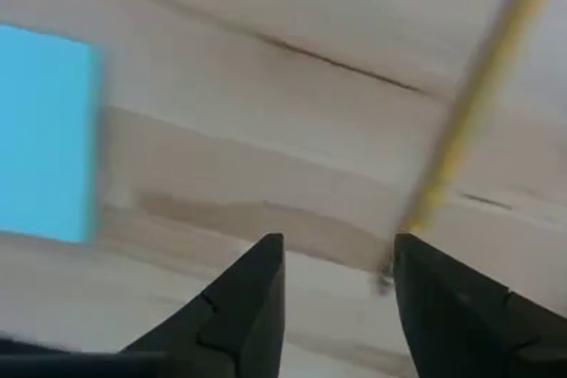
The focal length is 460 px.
**how far r the fingers from the pencil at pixel (488, 75)
(in m) Number only.**
0.088

